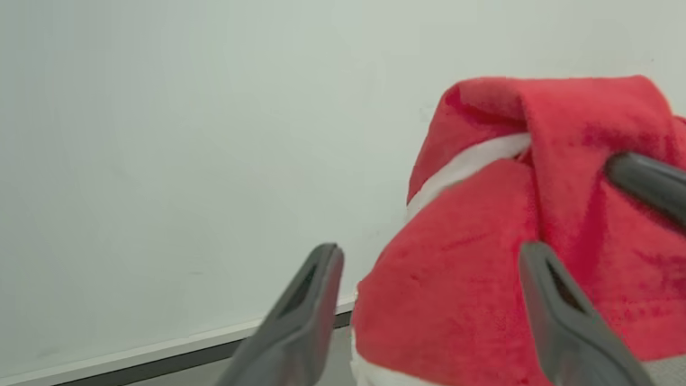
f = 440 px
(1) Compute the depth of the cloth located at (x=473, y=300) in camera coordinates. Reply in plain English.
Solution: Measured from the camera, the cloth located at (x=473, y=300) is 5.1 inches away.
(2) Give an estimate of the distance between the point at (x=601, y=105) and the cloth located at (x=473, y=300). Reply in plain English.
Solution: Taking depth into account, the point at (x=601, y=105) and the cloth located at (x=473, y=300) are 2.9 inches apart.
(3) In this picture, how far from the camera is the point at (x=569, y=335)? Reply in plain English.
Solution: The depth of the point at (x=569, y=335) is 2.8 inches.
(4) Distance to the point at (x=61, y=255) exceeds distance to the point at (x=601, y=105) by how much? Reply in plain English.
Solution: Relative to the camera, the point at (x=61, y=255) is deeper than the point at (x=601, y=105) by 19.2 inches.
(5) How far apart are the point at (x=569, y=335) and the point at (x=404, y=156) in real space, point to point? Reply in plain English.
Solution: The point at (x=404, y=156) lies at a distance from the point at (x=569, y=335) of about 26.9 inches.
(6) What is the distance between the camera and the point at (x=252, y=117)? Reply in plain English.
Solution: Seen from the camera, the point at (x=252, y=117) lies at a depth of 24.6 inches.
(7) what is distance of the point at (x=404, y=156) to the camera
Reply in plain English.
Solution: From the lens, the point at (x=404, y=156) is about 29.3 inches away.
(8) Quick one: depth of the point at (x=97, y=4)? Reply in plain English.
Solution: From where the picture was taken, the point at (x=97, y=4) is about 20.1 inches away.
